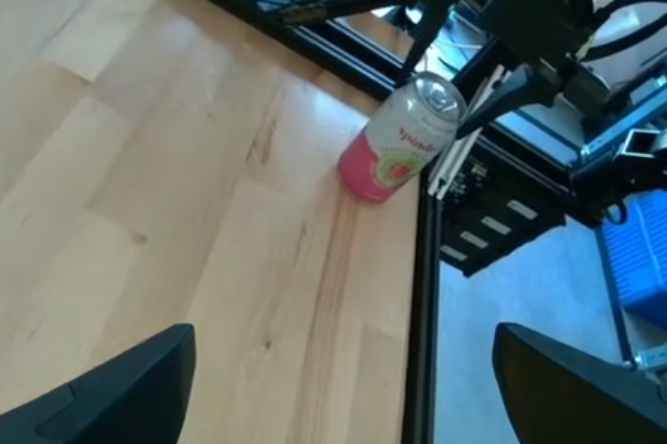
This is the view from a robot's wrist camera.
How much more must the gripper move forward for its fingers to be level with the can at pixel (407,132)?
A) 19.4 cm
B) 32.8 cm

B

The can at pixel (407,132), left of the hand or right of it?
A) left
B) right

B

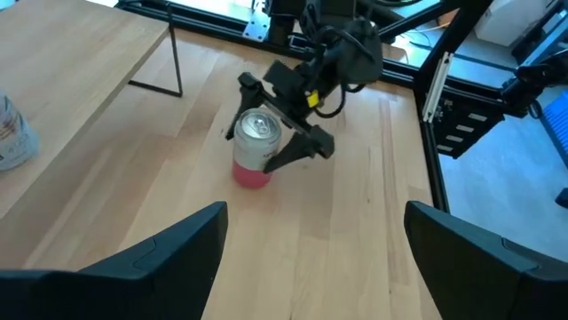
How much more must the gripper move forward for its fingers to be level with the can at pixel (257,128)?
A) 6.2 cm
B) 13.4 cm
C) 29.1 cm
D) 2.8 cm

C

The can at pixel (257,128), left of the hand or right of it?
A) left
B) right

A

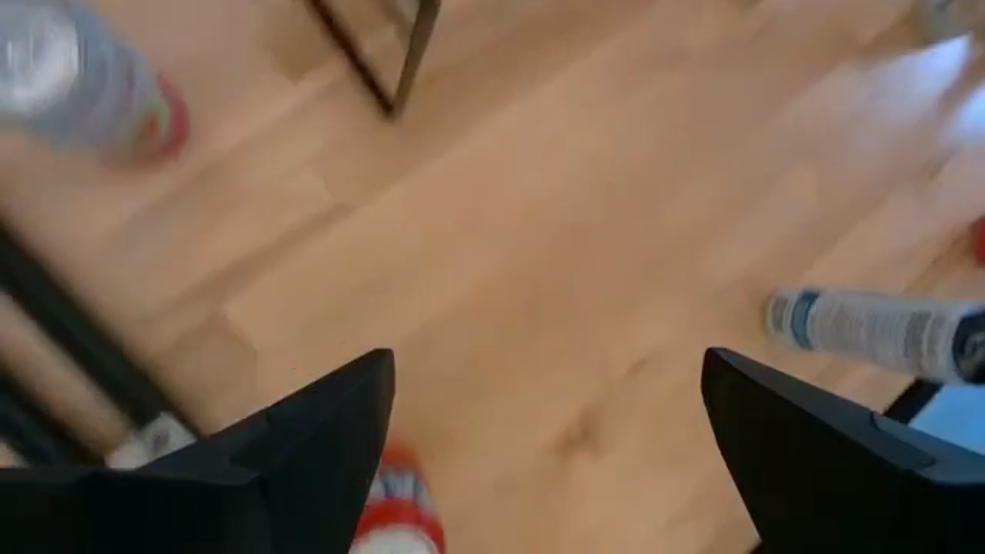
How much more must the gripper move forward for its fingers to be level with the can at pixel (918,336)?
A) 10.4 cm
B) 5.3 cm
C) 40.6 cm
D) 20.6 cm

D

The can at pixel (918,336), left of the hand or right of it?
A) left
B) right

B

